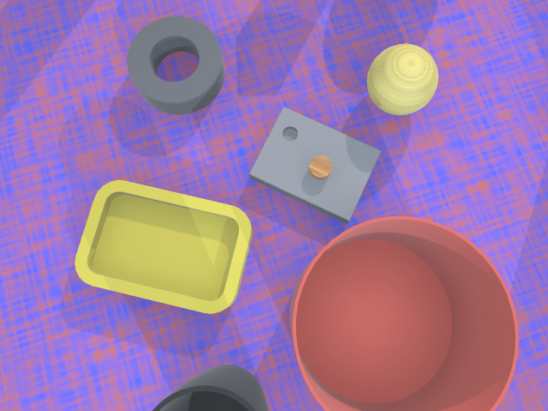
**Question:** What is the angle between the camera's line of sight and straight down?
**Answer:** 11°

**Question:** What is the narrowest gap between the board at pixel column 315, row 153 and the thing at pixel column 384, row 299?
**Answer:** 10 millimetres

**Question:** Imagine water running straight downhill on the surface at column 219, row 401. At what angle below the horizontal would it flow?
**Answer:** 0°

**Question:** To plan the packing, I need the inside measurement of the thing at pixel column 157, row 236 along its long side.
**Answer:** 83 millimetres

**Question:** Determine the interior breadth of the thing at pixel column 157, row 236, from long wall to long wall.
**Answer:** 51 millimetres

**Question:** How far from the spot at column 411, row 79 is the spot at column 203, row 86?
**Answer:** 126 millimetres

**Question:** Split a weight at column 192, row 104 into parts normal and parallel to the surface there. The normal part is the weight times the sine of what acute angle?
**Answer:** 0°

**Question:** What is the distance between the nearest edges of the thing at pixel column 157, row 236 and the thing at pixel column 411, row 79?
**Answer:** 106 millimetres

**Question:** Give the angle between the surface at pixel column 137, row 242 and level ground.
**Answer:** 0°

